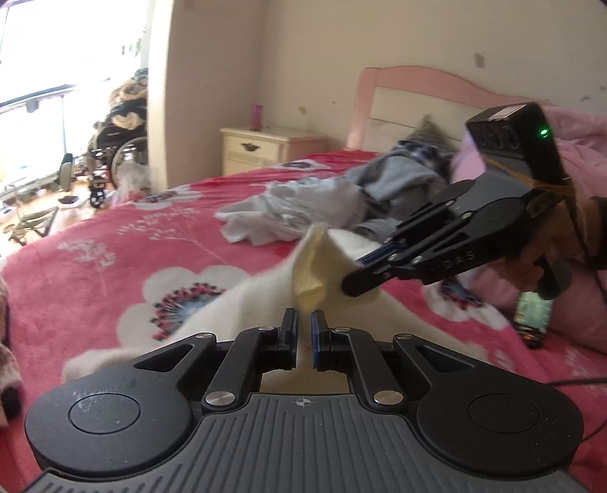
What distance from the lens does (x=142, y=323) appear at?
322 mm

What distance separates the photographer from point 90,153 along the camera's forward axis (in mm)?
1425

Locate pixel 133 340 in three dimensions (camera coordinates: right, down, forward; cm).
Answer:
(-21.4, 11.2, 29.5)

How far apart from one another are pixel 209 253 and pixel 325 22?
1.541 meters

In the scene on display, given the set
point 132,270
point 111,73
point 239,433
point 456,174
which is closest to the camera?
point 239,433

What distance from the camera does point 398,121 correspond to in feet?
3.902

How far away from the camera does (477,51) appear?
0.863 meters

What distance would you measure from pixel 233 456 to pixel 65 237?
2.168ft

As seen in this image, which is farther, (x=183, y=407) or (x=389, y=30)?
(x=389, y=30)

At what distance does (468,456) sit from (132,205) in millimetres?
752

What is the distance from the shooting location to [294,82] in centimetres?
149.8

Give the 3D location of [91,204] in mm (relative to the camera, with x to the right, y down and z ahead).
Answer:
(-1465, -319, 1531)

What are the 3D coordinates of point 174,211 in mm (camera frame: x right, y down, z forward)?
(-299, -92, 599)

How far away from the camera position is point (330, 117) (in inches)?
57.48

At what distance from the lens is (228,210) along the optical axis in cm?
58.9

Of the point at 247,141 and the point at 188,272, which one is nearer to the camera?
the point at 188,272

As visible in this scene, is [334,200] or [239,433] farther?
[334,200]

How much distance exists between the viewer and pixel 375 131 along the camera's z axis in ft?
4.172

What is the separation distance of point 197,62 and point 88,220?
1.280 m

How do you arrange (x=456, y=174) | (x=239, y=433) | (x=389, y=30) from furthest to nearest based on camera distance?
(x=389, y=30), (x=456, y=174), (x=239, y=433)

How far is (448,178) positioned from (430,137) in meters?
0.635

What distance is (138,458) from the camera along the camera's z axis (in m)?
0.037

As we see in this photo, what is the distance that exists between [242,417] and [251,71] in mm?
1958
